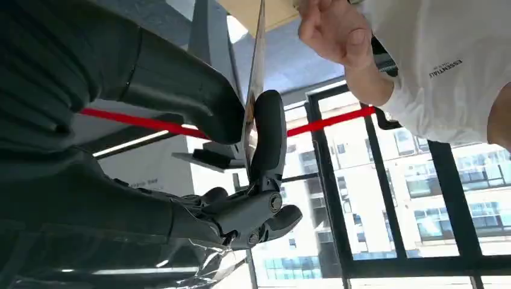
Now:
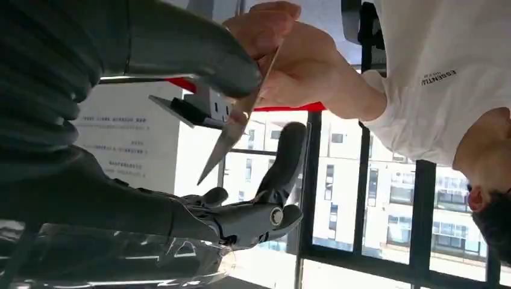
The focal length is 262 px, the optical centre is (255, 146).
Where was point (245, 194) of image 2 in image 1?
hidden
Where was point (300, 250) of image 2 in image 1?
[343, 271]
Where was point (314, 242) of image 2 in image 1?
[354, 259]
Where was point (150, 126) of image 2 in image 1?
[159, 184]
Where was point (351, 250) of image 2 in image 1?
[391, 256]
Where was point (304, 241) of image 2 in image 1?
[340, 261]
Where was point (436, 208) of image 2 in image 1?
[464, 190]
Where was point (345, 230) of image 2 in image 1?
[378, 238]
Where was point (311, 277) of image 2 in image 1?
out of view
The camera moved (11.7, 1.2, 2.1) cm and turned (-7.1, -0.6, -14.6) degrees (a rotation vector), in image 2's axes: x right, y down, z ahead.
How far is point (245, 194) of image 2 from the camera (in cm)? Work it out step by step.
In image 1: hidden, so can't triangulate
Depth by eye ≈ 396.4 cm
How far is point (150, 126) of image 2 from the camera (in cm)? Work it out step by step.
In image 1: (159, 184)
Lens distortion: small
With the camera's turn undone = (159, 184) rotated by (7.1, 0.6, 14.6) degrees = (160, 127)
Parallax in x = 160 − 150 = 10 px
Pixels from centre = 160 − 255 = -95 px
Depth = (focal length × move right − pixels from centre × move ahead) ÷ parallax = (262 × 11.7 − (-95) × 2.1) ÷ 10 = (3065.4 − (-199.5)) ÷ 10 = 3264.9 ÷ 10 = 326.5 cm
